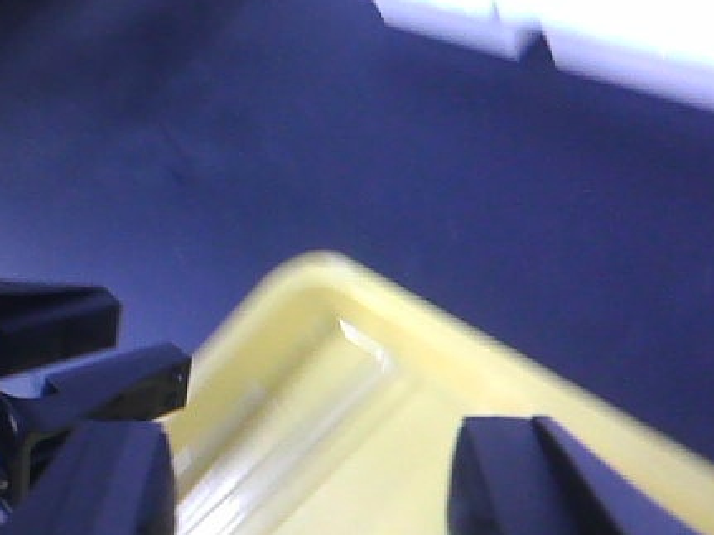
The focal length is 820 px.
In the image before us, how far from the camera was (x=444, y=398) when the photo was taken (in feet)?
1.362

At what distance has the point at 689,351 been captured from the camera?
38.9cm

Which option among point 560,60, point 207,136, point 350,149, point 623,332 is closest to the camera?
point 623,332

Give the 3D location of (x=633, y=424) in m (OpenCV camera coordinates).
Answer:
(0.122, 0.070, 0.376)

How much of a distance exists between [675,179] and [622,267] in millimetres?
62

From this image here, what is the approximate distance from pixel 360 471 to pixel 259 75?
1.269 ft

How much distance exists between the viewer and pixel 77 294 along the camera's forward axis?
32.7 centimetres

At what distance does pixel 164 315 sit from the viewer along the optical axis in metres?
0.540

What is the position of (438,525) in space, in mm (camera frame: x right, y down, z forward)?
(36, 116, 377)

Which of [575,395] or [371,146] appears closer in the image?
[575,395]

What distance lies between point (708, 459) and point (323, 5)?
49.6 cm

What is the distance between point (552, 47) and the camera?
1.682 feet

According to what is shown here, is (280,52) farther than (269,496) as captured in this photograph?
Yes

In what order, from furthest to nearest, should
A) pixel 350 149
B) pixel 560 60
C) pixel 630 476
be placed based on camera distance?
pixel 350 149 → pixel 560 60 → pixel 630 476

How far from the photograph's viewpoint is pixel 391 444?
1.348ft

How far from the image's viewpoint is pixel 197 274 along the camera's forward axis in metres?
0.553

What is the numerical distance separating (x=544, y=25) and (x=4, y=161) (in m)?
0.516

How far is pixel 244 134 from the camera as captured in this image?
636 mm

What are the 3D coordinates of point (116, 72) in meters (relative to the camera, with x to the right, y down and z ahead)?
(-0.231, -0.189, 0.779)

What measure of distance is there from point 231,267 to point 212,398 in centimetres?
12.4

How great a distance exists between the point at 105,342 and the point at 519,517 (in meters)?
0.272

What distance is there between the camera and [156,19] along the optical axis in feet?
2.674

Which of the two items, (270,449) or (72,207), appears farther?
(72,207)
